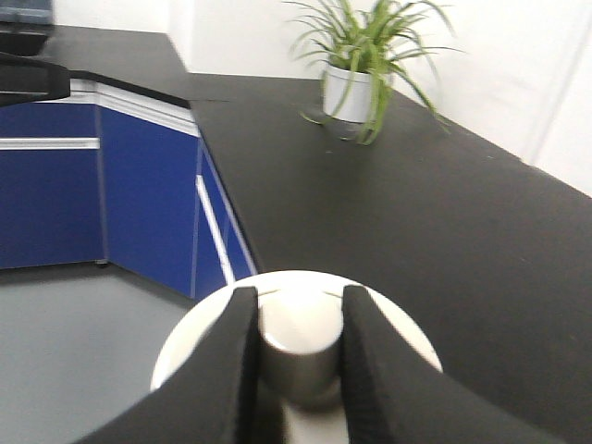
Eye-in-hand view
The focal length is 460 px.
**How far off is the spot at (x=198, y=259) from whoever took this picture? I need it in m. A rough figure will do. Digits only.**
1.5

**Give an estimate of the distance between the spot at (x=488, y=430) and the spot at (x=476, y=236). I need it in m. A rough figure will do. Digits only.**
0.7

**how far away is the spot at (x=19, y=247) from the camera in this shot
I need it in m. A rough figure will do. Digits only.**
1.5

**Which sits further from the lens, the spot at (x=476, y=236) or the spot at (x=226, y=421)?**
spot at (x=476, y=236)

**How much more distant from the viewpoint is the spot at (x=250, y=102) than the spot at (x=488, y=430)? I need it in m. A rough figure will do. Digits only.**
1.2

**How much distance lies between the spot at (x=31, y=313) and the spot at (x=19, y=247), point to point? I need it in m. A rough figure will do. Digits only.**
0.2

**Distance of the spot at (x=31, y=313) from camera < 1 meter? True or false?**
False.

